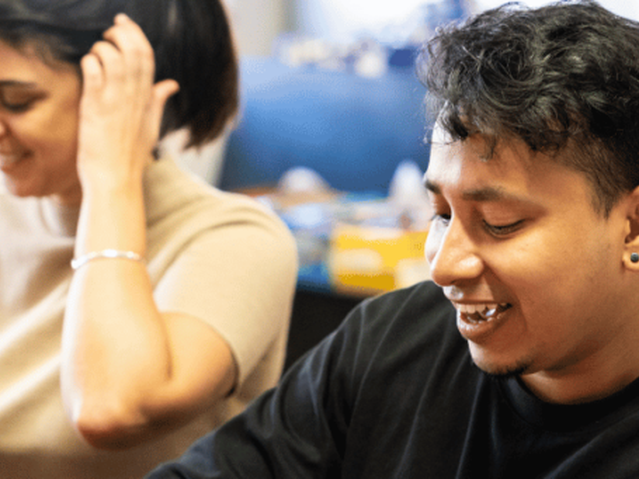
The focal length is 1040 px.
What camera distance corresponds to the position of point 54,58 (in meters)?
1.34

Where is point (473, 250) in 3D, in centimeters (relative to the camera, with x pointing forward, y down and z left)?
(97, 1, -14)

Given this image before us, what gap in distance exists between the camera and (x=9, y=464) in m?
1.37

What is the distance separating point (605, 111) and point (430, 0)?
9.32 ft

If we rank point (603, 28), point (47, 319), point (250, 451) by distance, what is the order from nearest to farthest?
point (603, 28) → point (250, 451) → point (47, 319)

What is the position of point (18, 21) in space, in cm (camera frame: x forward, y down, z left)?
(131, -28, 39)

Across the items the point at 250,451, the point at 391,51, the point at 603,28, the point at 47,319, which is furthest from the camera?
the point at 391,51

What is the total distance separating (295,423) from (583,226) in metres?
0.42

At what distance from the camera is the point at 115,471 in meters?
1.34

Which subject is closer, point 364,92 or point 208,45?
point 208,45

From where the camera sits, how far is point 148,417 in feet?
3.97

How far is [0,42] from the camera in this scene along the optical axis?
1.31 m

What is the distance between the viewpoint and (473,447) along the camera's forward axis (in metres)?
1.05

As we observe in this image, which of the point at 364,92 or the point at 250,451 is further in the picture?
the point at 364,92

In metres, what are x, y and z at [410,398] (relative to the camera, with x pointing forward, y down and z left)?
(1.12, 0.17, -0.10)

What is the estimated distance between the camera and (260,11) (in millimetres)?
4667

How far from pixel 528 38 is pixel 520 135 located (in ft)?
0.30

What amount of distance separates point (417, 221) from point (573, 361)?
1976 mm

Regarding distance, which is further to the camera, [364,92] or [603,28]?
[364,92]

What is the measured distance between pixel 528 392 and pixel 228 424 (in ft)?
1.19

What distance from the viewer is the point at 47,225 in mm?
1476

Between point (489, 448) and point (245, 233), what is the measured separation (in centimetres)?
46

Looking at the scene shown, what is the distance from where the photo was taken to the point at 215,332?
4.16 feet
